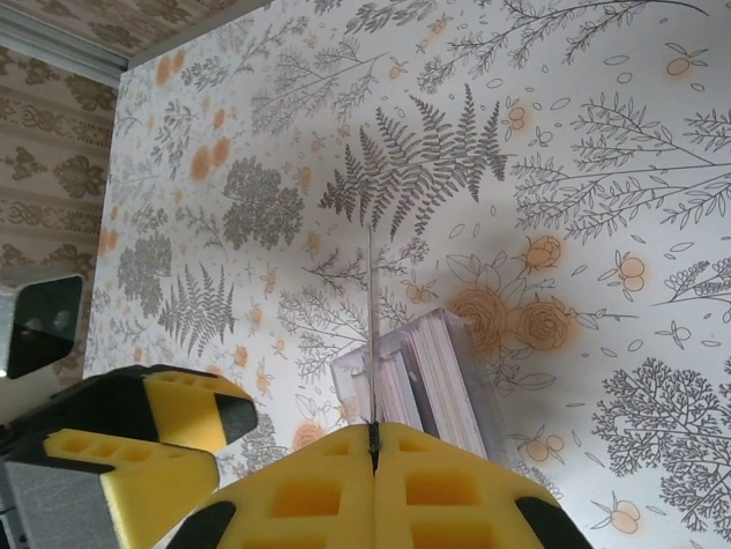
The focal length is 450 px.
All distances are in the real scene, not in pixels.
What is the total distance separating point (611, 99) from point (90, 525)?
294mm

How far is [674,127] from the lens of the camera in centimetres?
21.1

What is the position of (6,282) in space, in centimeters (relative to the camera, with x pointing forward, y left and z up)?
(18.2, 14.6, -0.3)

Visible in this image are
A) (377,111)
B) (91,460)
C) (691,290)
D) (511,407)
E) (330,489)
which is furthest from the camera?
(377,111)

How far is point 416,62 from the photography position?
314 millimetres

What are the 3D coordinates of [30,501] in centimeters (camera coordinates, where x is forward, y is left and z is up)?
(15.7, 11.7, -7.9)

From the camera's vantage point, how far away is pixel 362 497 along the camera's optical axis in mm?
63

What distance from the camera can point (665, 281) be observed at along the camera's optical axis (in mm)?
208

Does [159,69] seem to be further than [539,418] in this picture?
Yes

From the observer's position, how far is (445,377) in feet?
0.658

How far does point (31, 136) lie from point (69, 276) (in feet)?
1.994

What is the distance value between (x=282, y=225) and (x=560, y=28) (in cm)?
25.2

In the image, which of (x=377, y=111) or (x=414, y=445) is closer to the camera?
(x=414, y=445)

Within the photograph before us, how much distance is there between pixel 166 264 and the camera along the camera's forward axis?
0.530 m

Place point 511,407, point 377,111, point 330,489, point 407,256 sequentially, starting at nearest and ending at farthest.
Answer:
point 330,489
point 511,407
point 407,256
point 377,111

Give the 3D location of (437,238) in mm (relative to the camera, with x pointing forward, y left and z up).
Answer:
(292, -46, 23)

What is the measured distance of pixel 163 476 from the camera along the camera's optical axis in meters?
0.167

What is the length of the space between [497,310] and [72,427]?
0.226m

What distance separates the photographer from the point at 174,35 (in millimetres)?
573

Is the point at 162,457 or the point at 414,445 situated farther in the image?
the point at 162,457

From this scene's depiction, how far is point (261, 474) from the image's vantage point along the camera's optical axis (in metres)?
0.071

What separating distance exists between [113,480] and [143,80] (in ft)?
2.012

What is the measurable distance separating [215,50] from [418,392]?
45.8 centimetres
